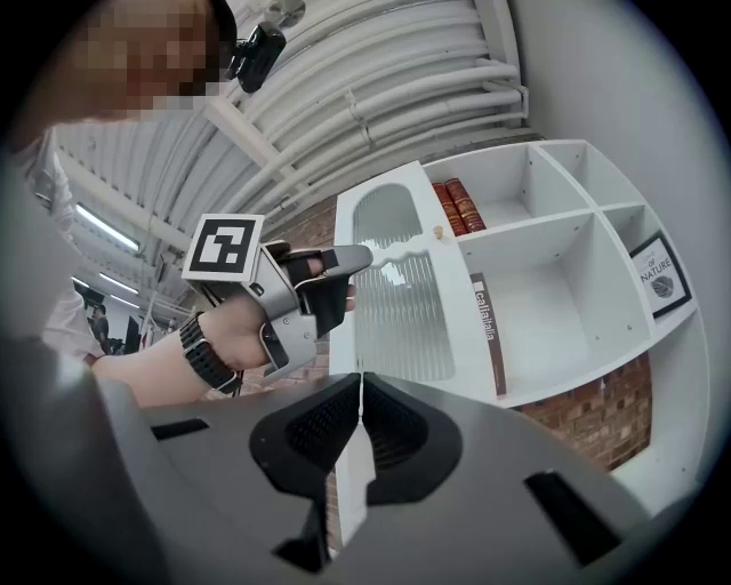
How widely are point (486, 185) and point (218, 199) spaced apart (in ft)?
7.512

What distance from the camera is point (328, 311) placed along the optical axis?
21.1cm

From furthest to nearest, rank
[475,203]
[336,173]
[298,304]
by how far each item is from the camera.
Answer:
[336,173]
[475,203]
[298,304]

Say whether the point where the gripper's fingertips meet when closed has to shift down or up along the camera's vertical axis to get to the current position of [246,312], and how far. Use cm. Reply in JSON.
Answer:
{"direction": "up", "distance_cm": 3.4}

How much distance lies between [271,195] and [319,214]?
0.411 metres

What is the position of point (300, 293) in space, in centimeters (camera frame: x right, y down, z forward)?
(-6.7, 0.2, 17.1)

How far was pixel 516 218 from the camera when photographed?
50.2cm

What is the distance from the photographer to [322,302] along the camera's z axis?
0.204 m

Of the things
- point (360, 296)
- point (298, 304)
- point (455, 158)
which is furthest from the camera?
point (455, 158)

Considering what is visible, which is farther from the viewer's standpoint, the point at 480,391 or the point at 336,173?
the point at 336,173

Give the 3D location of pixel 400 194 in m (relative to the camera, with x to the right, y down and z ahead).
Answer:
(0.096, -0.268, 0.439)

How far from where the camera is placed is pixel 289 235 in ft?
4.135

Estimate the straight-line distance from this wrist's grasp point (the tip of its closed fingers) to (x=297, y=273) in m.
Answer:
0.102

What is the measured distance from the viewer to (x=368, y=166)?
1.041 metres

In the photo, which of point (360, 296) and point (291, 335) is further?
point (360, 296)

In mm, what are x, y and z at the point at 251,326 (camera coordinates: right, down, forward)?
(-104, 32, 140)

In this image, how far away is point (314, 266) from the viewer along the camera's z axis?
0.163 metres

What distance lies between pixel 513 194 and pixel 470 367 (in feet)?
2.349

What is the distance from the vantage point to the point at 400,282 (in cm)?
35.5

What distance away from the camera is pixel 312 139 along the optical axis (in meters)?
0.794

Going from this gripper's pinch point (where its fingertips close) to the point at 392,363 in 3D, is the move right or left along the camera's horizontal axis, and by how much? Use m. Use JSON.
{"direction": "right", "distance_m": 0.056}

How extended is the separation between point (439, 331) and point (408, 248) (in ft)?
0.613

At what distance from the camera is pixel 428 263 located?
13.26 inches

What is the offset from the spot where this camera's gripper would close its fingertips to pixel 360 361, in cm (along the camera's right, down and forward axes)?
(-0.4, 8.9, 22.4)

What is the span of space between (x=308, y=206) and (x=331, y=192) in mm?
236

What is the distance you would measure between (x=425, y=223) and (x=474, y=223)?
0.149m

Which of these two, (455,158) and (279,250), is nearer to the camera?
(279,250)
